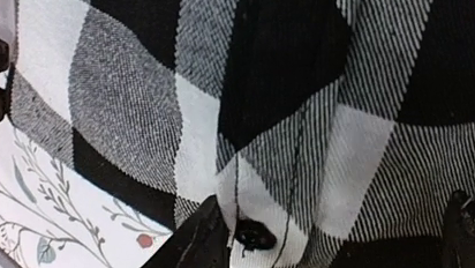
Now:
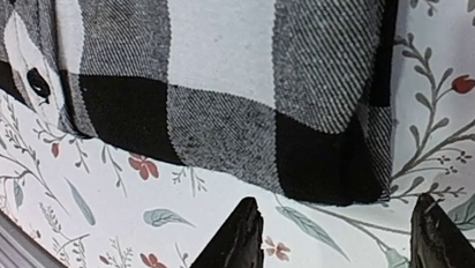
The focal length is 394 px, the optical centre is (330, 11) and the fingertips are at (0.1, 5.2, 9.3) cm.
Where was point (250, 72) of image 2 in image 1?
out of view
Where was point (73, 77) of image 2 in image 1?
[330, 240]
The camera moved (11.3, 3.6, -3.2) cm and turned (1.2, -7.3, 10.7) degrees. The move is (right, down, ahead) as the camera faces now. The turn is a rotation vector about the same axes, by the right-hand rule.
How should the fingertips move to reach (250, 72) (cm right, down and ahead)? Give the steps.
Match in image 1: out of view, so can't triangulate
Depth ≈ 9.8 cm
Right of the camera = (x − centre x) × depth / focal length = (250 − 330) × 9.8 / 394 = -2.0 cm
Down from the camera = (y − centre y) × depth / focal length = (72 − 11) × 9.8 / 394 = 1.5 cm
Offset = (right, down, depth) − fingertips = (-2.0, 1.5, 9.8) − (0.1, 5.2, 9.3) = (-2.1, -3.7, 0.5) cm
Between the fingers? no
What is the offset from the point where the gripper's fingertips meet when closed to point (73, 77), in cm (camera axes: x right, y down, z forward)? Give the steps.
Match in image 1: (330, 240)
Lens distortion: too large to triangulate
Depth ≈ 11.6 cm
Right of the camera ≈ -9.0 cm
Down from the camera ≈ 2.3 cm
Offset = (right, down, depth) − fingertips = (-9.0, 2.3, 11.6) − (0.1, 5.2, 9.3) = (-9.1, -2.9, 2.3) cm
Between the fingers? no
